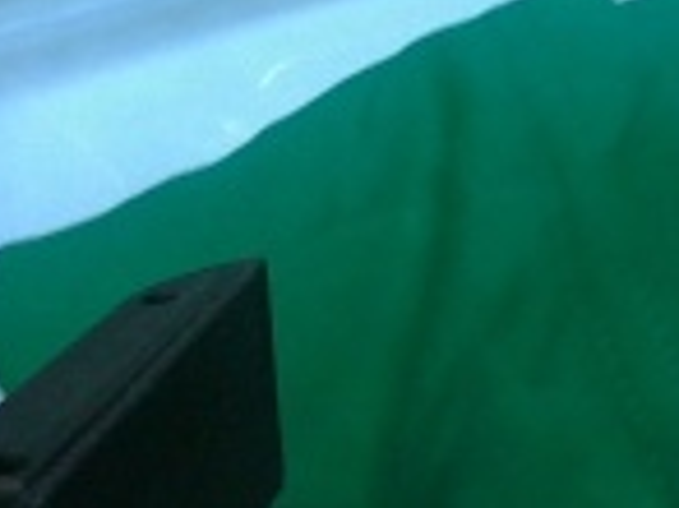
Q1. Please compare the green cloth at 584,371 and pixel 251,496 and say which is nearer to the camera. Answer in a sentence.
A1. The green cloth at 584,371 and pixel 251,496 differ in depth, and the closer of them is pixel 251,496.

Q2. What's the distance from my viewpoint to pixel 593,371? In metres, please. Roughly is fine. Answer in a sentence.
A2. In this image, the depth of pixel 593,371 is roughly 0.15 m.

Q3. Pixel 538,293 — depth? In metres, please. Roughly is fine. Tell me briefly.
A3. From the lens, pixel 538,293 is about 0.16 m away.

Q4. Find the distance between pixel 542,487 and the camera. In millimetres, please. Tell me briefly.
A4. Pixel 542,487 has a depth from the camera of 146 mm.

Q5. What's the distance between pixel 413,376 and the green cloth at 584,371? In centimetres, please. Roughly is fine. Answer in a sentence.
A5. The green cloth at 584,371 lies at a distance from pixel 413,376 of about 3 cm.

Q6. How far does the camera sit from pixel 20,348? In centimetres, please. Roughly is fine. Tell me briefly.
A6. In camera coordinates, pixel 20,348 has a depth of 19 cm.

